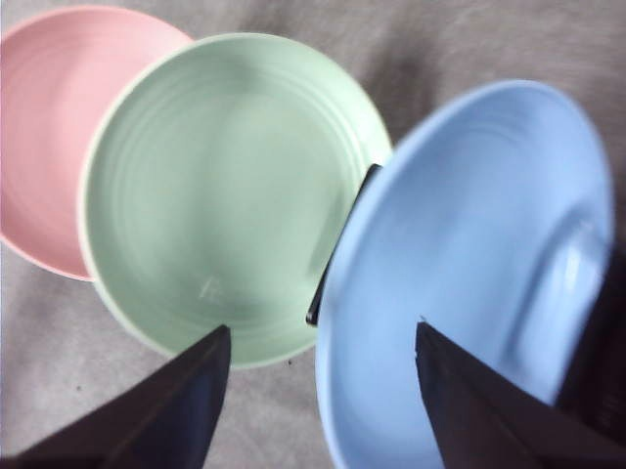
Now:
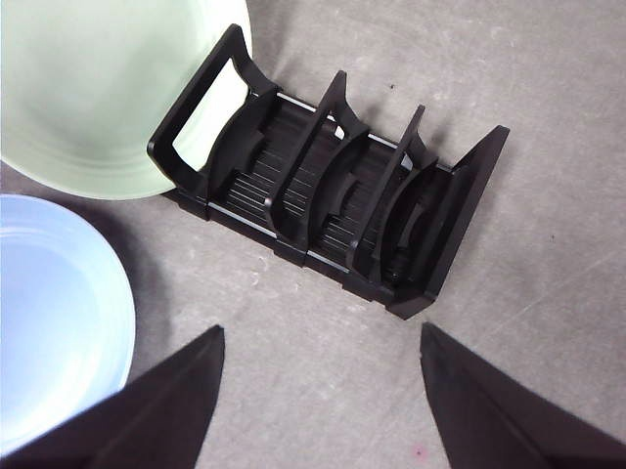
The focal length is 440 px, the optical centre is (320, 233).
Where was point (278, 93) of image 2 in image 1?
hidden
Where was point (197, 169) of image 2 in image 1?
hidden
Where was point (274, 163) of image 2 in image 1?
hidden
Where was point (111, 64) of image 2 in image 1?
[262, 221]
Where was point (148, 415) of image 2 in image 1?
on the gripper
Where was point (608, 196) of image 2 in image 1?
out of view
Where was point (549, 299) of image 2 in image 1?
out of view
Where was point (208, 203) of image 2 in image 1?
hidden
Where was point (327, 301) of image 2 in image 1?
hidden
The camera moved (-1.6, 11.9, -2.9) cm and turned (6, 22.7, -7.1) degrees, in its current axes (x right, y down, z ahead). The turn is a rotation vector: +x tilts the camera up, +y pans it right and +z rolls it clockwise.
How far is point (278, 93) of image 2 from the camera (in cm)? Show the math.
In image 1: hidden, so can't triangulate
Depth by eye ≈ 33.9 cm
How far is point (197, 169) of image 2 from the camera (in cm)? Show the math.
In image 1: hidden, so can't triangulate
Depth by eye ≈ 30.8 cm
